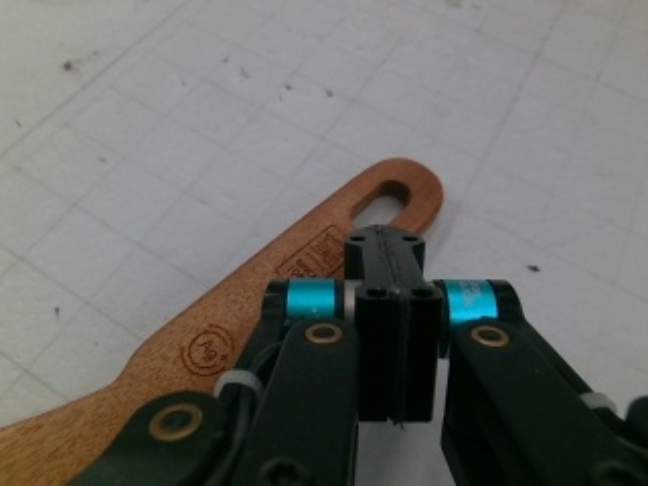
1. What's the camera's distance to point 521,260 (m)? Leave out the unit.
0.123
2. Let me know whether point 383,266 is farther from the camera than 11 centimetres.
Nope
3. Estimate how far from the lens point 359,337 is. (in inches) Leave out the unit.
2.9
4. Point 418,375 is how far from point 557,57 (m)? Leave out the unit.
0.148
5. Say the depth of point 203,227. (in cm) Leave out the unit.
12.5
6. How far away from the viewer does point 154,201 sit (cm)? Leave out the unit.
12.8
